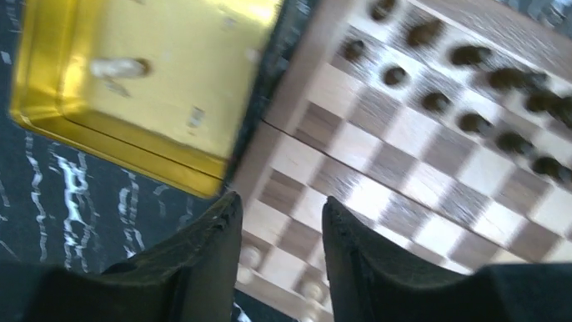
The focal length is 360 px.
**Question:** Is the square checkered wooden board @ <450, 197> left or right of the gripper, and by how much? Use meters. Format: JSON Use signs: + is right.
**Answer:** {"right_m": 0.12}

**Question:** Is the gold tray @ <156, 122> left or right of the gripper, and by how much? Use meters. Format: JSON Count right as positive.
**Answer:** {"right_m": -0.11}

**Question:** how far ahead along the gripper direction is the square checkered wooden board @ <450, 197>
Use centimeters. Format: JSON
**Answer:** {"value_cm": 7}

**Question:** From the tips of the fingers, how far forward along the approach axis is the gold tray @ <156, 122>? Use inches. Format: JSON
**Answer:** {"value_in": 5}

